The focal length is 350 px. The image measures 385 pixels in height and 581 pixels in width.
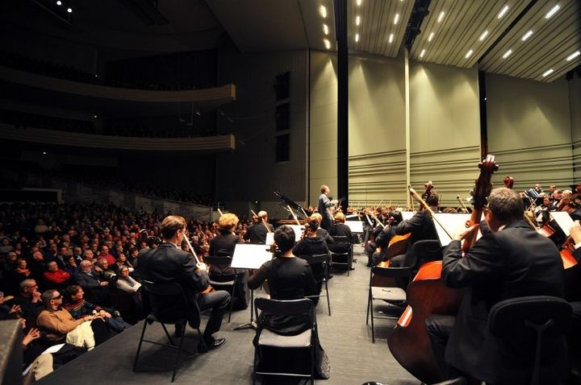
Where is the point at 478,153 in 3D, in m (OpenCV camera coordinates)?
(6.54, -1.37, 12.06)

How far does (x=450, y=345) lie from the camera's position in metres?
1.84

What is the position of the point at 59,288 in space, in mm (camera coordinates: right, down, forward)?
(-3944, 1645, 5898)

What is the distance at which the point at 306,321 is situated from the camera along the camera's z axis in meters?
2.94

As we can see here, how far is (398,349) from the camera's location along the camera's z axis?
8.16 feet

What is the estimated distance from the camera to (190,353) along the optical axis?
3529 mm

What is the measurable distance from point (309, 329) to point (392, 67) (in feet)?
43.4

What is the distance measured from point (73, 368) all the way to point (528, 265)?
12.4 ft

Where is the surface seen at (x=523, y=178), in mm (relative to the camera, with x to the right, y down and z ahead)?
(7627, -463, 11328)

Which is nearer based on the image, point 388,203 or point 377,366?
point 377,366

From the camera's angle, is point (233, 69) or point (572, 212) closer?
point (572, 212)

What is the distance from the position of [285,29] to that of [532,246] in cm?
1620

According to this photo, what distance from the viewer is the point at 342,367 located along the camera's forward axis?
3170 millimetres

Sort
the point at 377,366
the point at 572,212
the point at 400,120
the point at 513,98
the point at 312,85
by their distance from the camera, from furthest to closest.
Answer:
the point at 312,85
the point at 400,120
the point at 513,98
the point at 572,212
the point at 377,366

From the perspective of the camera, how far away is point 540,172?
36.0ft

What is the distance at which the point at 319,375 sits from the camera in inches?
117

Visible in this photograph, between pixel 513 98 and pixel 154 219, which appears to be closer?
pixel 513 98

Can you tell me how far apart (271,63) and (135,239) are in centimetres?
1230

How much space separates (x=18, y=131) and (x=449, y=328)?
19.5 m

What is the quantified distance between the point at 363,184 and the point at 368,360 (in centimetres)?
1190

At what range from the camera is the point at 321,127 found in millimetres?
16281

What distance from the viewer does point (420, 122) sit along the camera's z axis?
1340 cm

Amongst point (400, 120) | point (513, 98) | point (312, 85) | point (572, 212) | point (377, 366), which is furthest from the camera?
point (312, 85)
